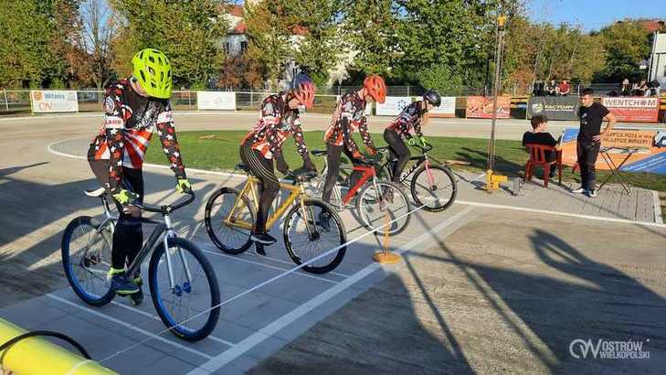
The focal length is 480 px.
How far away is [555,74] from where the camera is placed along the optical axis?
191 feet

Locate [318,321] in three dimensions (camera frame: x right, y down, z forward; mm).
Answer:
(-134, 1229, 4410)

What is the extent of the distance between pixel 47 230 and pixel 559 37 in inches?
2406

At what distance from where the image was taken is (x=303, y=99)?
5305 mm

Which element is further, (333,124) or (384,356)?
(333,124)

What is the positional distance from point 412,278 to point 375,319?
113cm

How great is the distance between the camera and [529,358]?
3809mm

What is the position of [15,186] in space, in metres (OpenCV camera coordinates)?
(-6.86, -0.03, 10.37)

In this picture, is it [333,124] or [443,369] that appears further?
[333,124]

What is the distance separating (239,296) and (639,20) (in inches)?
3192

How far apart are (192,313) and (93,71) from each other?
57701mm

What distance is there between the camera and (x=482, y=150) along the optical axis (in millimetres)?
16203

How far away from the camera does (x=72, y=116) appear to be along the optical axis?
111ft

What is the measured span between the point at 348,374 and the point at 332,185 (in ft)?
12.9

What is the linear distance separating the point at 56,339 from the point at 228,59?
5306 cm

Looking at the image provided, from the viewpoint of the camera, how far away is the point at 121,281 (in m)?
4.34

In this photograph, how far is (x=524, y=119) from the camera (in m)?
31.6

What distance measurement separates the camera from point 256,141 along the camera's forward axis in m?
5.56

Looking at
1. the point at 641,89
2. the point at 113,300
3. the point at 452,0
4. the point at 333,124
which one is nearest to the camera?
the point at 113,300

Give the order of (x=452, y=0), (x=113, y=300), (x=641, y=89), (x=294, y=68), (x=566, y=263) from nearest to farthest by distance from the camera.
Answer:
(x=113, y=300) < (x=566, y=263) < (x=641, y=89) < (x=452, y=0) < (x=294, y=68)

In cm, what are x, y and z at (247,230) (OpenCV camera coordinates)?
(-108, 55, 604)

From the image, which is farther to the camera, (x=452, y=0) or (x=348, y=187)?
(x=452, y=0)

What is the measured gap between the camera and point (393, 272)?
563 centimetres
